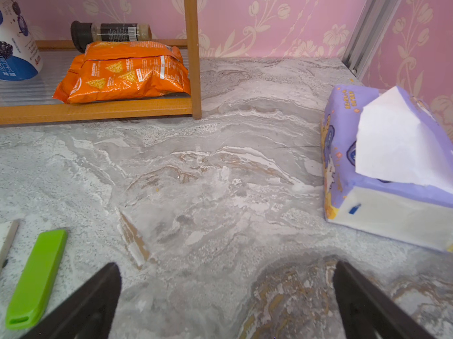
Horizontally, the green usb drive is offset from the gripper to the left.
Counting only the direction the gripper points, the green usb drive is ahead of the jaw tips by 1.1 inches.
